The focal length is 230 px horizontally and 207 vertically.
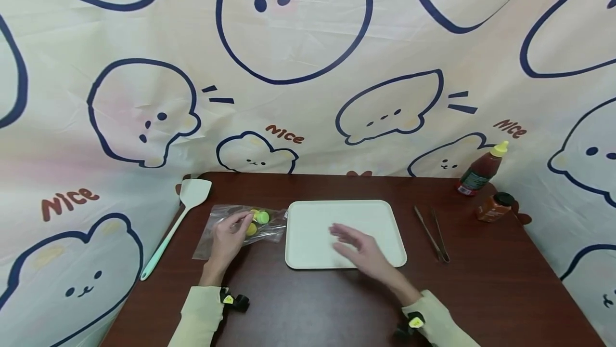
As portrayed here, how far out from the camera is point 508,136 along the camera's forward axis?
0.646m

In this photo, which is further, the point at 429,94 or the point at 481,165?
the point at 481,165

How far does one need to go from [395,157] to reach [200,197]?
2.000ft

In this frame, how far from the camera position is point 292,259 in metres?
0.560

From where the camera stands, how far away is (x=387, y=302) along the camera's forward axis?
0.510m

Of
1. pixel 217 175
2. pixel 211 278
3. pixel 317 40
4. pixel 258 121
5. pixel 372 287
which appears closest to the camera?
pixel 317 40

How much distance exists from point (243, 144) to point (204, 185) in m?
0.184

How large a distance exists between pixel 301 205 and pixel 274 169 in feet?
0.610

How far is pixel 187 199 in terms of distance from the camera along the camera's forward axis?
680 mm

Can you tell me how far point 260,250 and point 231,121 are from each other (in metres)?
0.387

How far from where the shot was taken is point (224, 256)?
19.46 inches

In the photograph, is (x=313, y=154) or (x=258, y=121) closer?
(x=258, y=121)

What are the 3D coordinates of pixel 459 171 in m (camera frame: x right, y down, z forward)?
(0.476, -0.010, 0.752)

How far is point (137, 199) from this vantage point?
0.511 meters

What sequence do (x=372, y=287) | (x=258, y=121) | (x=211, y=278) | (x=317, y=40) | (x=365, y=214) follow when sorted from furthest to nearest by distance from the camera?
(x=365, y=214)
(x=258, y=121)
(x=372, y=287)
(x=211, y=278)
(x=317, y=40)

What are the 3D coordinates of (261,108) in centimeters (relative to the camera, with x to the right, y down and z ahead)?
(-12.6, -17.6, 55.7)

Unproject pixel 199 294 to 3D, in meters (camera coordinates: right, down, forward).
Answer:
(-0.221, 0.258, 0.444)

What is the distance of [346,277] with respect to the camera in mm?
538

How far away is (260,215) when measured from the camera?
24.54 inches

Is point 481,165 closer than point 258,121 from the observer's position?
No

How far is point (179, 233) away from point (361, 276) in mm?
492

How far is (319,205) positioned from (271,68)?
410 millimetres

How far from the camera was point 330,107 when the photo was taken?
53.3 centimetres
